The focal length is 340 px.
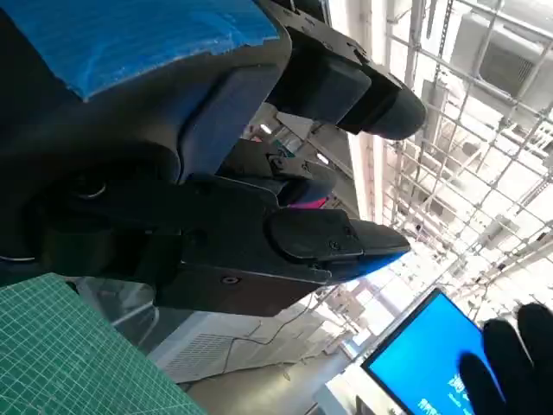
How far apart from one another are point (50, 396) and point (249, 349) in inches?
61.43

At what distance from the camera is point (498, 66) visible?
7.970 ft

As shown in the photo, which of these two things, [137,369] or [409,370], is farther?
[409,370]

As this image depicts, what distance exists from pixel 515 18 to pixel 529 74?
39.6 centimetres

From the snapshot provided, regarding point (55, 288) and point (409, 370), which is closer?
point (55, 288)

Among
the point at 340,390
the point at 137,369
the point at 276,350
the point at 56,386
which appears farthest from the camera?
the point at 276,350

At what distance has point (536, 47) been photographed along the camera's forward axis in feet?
7.045

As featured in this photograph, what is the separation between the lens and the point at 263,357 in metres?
1.974

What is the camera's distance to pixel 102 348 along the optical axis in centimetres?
36.9

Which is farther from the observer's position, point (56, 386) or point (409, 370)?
point (409, 370)

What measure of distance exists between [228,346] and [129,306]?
518 mm

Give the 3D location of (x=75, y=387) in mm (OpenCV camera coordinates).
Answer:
(-179, 159, 300)

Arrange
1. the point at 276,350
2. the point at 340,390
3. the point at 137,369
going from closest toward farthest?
the point at 137,369 → the point at 340,390 → the point at 276,350

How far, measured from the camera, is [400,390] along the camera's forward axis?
0.936m

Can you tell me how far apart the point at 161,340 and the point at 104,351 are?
92.2 centimetres

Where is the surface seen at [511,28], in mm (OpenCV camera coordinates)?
(1531, -1180, 2181)

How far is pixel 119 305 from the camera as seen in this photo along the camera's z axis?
1.226 metres

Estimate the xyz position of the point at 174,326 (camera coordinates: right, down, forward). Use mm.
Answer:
(-363, 421, 1220)

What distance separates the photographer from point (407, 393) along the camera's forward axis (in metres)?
0.939

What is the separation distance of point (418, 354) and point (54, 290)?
0.942 meters

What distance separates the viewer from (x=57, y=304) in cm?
36.2

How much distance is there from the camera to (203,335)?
4.275 ft

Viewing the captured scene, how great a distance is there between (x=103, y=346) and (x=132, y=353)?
4.7 cm
